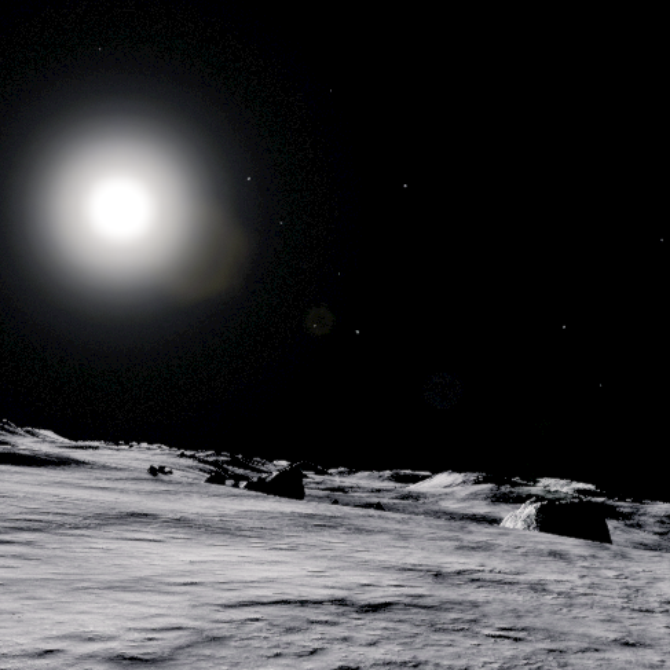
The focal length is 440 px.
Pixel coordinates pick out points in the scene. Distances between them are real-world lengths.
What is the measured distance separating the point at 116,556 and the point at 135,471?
67610mm

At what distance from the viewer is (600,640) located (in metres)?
11.6

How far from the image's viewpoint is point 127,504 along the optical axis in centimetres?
3679

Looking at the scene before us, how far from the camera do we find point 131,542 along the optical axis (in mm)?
21024

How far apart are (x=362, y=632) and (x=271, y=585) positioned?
5162mm

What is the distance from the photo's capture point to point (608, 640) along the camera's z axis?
11.6 m

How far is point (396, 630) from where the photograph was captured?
10.8m

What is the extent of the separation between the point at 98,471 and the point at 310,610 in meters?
71.0

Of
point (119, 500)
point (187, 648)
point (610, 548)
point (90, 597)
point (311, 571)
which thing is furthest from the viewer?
point (610, 548)

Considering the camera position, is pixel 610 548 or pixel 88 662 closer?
pixel 88 662

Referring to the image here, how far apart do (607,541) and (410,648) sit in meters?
62.8

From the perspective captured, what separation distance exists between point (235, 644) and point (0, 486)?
4083cm

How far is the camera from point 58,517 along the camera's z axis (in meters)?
26.4

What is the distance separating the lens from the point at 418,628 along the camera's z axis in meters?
11.2

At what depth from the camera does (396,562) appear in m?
22.6

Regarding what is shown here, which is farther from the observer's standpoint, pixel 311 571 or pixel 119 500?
pixel 119 500

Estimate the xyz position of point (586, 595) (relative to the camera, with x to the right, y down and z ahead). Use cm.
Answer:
(1140, 1184, 1838)

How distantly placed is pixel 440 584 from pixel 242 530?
15821mm

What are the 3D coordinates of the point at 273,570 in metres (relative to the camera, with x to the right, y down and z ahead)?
(-2.34, 9.40, 17.26)

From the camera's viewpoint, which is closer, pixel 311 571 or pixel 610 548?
pixel 311 571

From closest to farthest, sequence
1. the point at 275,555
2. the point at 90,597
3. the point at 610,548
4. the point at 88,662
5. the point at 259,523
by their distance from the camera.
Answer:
the point at 88,662 < the point at 90,597 < the point at 275,555 < the point at 259,523 < the point at 610,548

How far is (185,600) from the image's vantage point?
39.1 ft

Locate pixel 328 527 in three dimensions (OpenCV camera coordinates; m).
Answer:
(-0.37, 16.23, 36.02)
